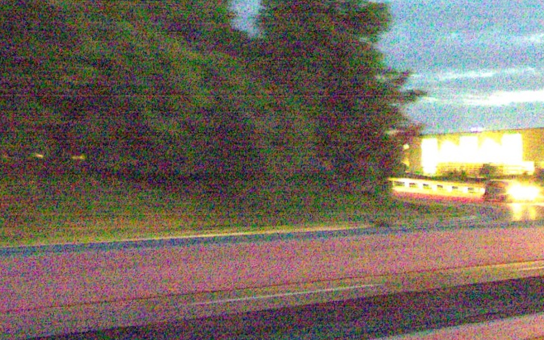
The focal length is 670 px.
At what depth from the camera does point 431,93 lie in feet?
105

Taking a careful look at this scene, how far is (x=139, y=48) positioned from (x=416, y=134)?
14.9 m

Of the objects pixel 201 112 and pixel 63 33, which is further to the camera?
pixel 201 112

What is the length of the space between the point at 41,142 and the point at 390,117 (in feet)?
57.8

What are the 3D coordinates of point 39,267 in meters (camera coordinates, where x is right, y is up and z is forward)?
(-4.09, -1.66, 11.64)

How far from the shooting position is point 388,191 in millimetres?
33131

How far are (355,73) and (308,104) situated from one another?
8.91 ft

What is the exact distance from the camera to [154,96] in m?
20.8

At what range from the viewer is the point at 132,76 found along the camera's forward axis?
67.5 ft

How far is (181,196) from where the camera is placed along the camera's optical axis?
22.1 metres

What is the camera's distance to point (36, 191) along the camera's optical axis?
19.0 metres

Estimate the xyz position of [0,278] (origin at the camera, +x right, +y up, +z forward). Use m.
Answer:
(-4.21, -1.61, 10.18)

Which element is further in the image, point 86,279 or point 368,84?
point 368,84

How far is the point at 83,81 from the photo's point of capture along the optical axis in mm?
19055

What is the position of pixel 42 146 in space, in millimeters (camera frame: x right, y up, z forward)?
(-6674, 651, 19182)

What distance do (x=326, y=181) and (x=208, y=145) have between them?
28.3 feet

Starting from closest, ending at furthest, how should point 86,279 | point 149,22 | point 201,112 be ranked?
point 86,279 → point 201,112 → point 149,22

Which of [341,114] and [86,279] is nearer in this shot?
[86,279]

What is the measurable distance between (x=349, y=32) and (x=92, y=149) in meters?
14.6

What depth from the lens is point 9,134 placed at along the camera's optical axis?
18725mm

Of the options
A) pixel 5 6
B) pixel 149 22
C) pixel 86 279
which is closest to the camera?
pixel 86 279

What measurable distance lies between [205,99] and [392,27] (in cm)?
1317

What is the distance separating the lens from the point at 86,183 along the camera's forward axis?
20.3 metres
